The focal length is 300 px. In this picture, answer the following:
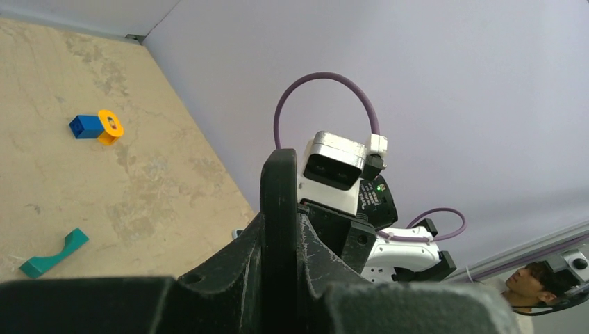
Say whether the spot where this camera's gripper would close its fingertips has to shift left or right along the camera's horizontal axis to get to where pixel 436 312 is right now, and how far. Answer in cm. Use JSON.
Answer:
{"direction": "right", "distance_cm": 2.2}

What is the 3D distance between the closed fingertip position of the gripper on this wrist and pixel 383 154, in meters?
0.128

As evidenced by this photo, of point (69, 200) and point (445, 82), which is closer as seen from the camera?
point (69, 200)

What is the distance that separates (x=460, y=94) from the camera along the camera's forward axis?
0.698 m

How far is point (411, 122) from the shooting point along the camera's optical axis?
0.738 metres

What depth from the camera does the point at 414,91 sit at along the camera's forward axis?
2.374 feet

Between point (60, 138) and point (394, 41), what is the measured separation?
72.4 cm

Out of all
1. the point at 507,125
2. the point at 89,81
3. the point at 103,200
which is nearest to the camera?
the point at 103,200

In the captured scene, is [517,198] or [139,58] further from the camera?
[139,58]

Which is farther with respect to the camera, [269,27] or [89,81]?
[269,27]

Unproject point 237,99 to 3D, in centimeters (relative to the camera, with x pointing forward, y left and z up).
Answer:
(85.0, 17.7, 20.0)

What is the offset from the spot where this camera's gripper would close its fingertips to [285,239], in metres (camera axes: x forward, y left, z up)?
(-0.046, -0.003, 0.000)

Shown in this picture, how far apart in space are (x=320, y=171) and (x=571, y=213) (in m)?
0.744

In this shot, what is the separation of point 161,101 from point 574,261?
1.058 metres

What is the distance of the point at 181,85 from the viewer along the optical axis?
0.892 meters

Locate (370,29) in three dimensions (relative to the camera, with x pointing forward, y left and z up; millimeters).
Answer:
(722, -174, 340)

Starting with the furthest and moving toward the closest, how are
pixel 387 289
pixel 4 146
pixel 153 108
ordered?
pixel 153 108 > pixel 4 146 > pixel 387 289

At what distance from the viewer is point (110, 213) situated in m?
0.522

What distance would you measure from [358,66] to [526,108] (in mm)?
390

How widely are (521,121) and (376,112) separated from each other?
1.055 feet

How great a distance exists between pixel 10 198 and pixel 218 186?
436 mm

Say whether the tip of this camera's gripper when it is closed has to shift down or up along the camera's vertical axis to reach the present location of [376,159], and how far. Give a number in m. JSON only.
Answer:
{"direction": "up", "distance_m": 0.032}

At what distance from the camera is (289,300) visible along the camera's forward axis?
95mm

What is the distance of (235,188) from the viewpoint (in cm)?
86.4

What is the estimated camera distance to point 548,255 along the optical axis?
2.215 ft

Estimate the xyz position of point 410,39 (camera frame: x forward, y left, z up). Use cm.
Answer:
(70.5, -26.4, 30.9)

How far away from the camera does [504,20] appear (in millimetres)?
649
